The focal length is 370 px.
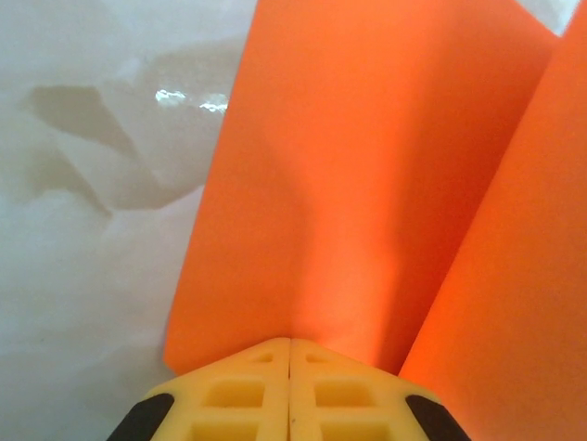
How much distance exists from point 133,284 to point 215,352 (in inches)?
0.96

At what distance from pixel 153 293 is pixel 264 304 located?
2.4 cm

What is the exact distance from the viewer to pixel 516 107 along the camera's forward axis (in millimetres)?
98

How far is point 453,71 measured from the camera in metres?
0.085

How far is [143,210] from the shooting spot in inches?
2.51

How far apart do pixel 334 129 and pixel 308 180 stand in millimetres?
12

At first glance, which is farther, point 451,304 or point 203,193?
point 451,304

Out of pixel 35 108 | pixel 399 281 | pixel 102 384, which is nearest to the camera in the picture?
pixel 35 108

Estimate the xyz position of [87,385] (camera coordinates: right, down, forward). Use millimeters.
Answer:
(-41, 32, 70)

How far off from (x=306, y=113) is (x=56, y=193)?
0.150 feet

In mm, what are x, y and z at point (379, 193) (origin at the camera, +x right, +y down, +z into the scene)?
(20, -6, 85)

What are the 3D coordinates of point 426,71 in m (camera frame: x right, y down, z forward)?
(0.029, -0.033, 0.081)

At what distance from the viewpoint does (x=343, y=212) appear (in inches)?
3.25

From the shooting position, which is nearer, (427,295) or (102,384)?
(102,384)

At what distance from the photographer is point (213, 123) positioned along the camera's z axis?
6.5 centimetres

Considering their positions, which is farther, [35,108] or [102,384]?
[102,384]

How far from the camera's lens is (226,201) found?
71 mm

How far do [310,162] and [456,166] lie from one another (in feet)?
0.142

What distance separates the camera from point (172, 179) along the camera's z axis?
2.54 inches

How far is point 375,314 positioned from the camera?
0.098 meters

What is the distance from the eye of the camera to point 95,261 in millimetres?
63

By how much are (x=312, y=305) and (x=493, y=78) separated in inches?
2.84

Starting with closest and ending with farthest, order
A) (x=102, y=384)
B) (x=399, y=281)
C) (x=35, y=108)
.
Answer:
(x=35, y=108), (x=102, y=384), (x=399, y=281)
